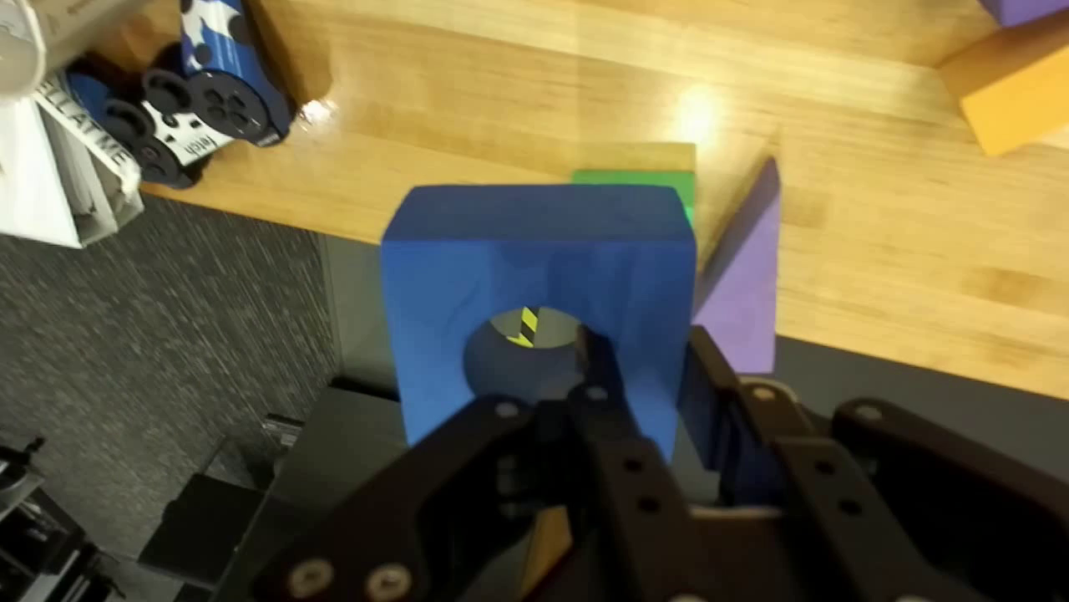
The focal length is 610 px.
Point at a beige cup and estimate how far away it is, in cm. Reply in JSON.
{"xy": [50, 28], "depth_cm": 25.2}
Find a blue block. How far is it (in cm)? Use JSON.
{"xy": [580, 249], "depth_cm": 14.4}
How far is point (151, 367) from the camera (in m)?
2.720
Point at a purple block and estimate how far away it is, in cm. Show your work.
Location: (737, 281)
Edge pixels: (707, 264), (776, 266)
Span in the image = √((776 - 707)² + (266 - 264)²) = 69 px
True span ≈ 4.3 cm
Depth = focal length · true span / span in the image = 610 · 4.3 / 69 = 38.0 cm
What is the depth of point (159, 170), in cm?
39.1
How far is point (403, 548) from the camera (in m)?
0.085
